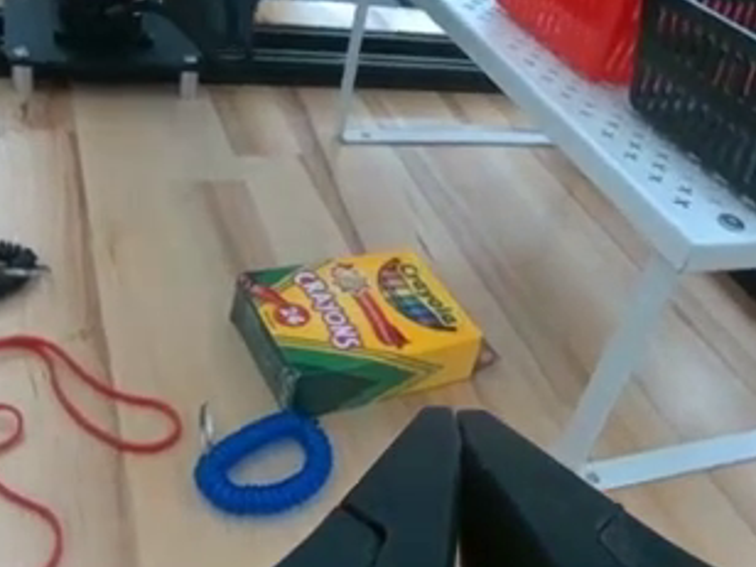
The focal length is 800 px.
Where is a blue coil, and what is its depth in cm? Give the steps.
Location: (285, 428)
Edges: (208, 497), (326, 438)
Apparent size = √((326 - 208)² + (497 - 438)²) = 132 px
Actual size ≈ 5.4 cm
Depth = focal length · actual size / apparent size = 800 · 5.4 / 132 = 32.7 cm
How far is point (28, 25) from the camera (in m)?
0.532
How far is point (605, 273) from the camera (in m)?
0.490
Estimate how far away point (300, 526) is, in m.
0.305
